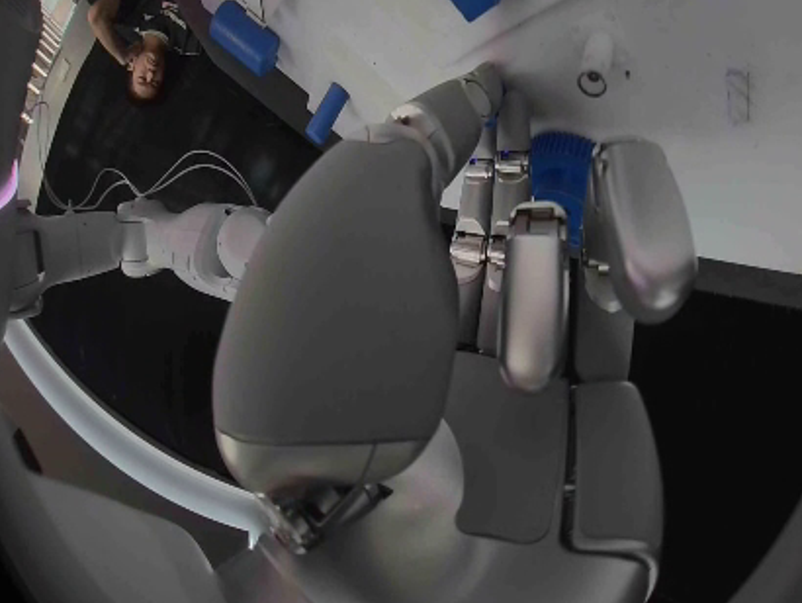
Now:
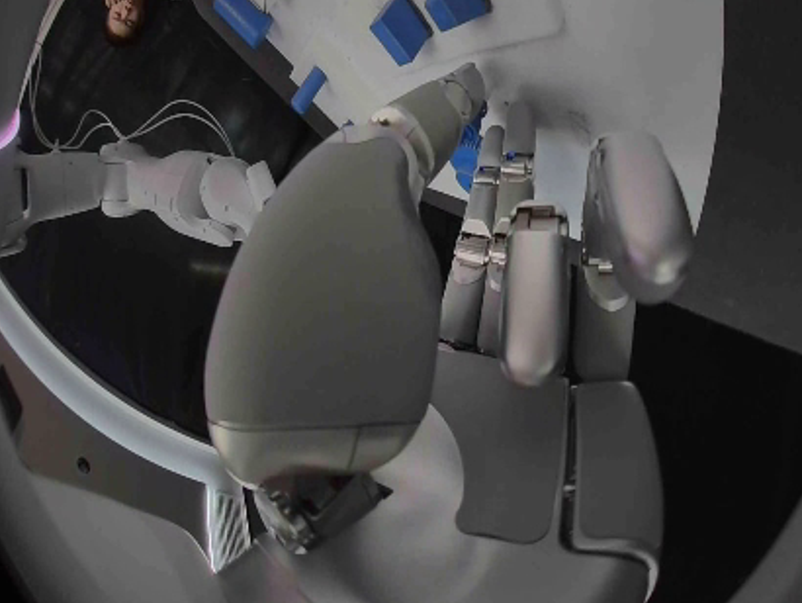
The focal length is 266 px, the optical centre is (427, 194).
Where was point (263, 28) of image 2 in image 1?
[268, 51]
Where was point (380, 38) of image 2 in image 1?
out of view
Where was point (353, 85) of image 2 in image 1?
[383, 99]
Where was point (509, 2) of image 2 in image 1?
out of view
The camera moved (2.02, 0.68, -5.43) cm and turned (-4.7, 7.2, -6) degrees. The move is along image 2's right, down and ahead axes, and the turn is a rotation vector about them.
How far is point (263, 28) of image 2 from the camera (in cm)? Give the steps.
Same point in image 1: (268, 51)
Lens distortion: too large to triangulate
Depth ≈ 21.2 cm
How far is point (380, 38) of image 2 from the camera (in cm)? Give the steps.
Same point in image 1: out of view, so can't triangulate
Depth ≈ 10.5 cm
